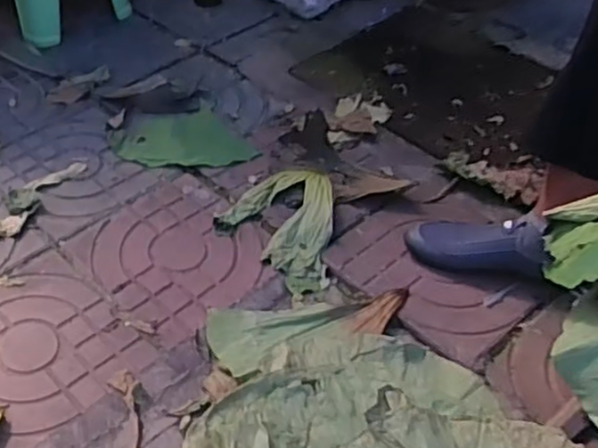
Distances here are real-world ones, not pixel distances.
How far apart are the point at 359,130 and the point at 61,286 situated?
659 mm

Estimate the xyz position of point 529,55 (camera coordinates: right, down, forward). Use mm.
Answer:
(489, -364, 1635)

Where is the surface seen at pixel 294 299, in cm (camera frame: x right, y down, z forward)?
(-1.2, 12.3, 107.0)

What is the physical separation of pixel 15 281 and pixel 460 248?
0.718m

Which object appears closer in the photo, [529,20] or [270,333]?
[270,333]

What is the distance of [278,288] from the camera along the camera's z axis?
1.077m

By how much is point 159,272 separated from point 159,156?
286 millimetres

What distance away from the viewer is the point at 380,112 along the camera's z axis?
142.9 cm

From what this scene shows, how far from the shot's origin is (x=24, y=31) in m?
1.478

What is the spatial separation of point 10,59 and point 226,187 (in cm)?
63.9

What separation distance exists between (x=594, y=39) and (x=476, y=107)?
20.87 inches

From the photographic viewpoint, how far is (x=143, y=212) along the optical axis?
114.8cm

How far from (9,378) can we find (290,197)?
1.915ft

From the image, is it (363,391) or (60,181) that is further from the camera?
(60,181)

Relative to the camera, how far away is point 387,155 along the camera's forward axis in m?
1.341

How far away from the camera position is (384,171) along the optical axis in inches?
51.30

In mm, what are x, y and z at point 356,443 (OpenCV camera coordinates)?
(72, 291, 877)

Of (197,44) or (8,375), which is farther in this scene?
(197,44)

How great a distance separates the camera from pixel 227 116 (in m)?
1.372

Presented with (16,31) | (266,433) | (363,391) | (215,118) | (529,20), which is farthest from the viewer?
(529,20)

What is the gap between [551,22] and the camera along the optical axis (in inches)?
67.99

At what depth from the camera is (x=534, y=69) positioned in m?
1.606

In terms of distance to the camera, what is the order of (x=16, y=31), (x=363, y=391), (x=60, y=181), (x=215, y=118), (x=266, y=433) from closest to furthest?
(x=266, y=433), (x=363, y=391), (x=60, y=181), (x=215, y=118), (x=16, y=31)
